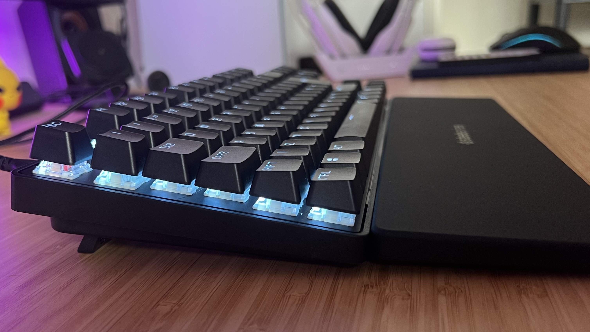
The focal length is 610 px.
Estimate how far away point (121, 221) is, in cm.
23.0
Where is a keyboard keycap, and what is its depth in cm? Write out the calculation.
Pixel: (175, 161)
Endpoints: (143, 169), (207, 153)
Apparent span = √((207 - 143)² + (169 - 153)²) = 66 px
True span ≈ 2.5 cm
Depth = focal length · true span / apparent span = 610 · 2.5 / 66 = 23.1 cm
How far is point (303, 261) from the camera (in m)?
0.226
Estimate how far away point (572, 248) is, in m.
0.202
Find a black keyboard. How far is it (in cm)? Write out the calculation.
Pixel: (219, 167)
Endpoints: (15, 179), (378, 158)
Apparent span = √((378 - 15)² + (179 - 158)²) = 364 px
True span ≈ 14.0 cm
Depth = focal length · true span / apparent span = 610 · 14.0 / 364 = 23.5 cm
